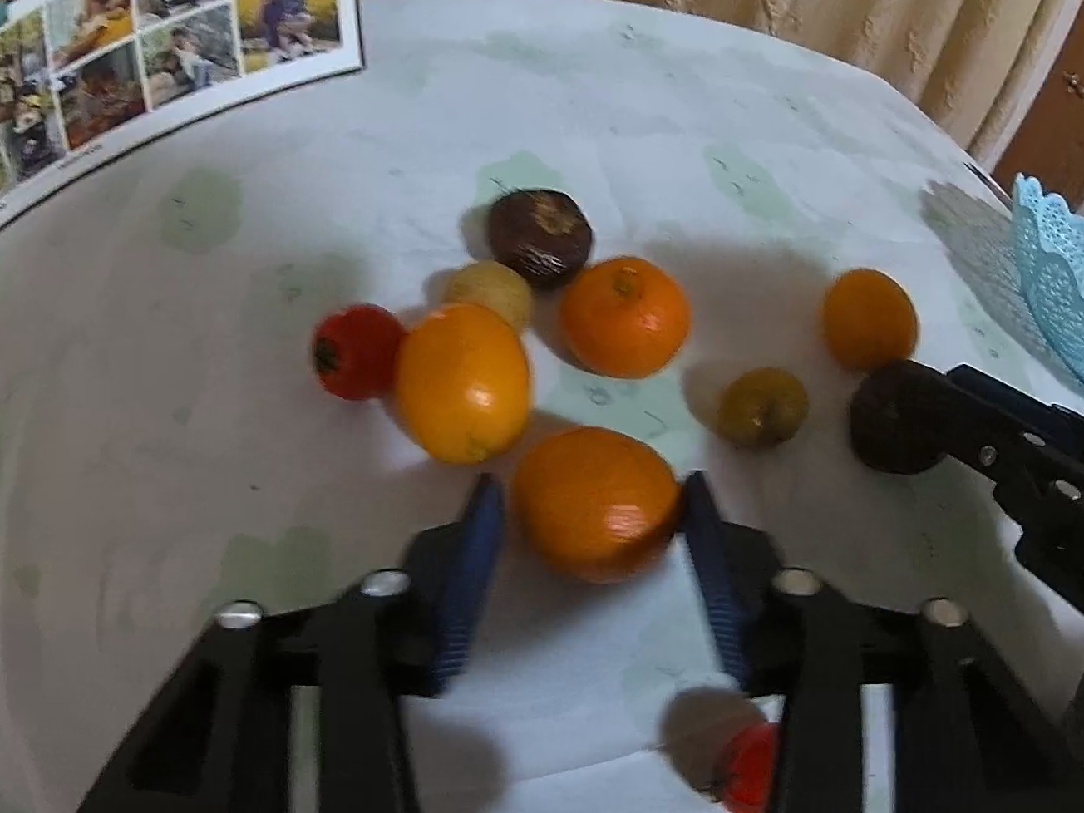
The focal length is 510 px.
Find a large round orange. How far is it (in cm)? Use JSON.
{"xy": [594, 503], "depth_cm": 10.3}
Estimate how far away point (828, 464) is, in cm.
15.7
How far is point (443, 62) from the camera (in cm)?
29.0
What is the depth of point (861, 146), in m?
0.334
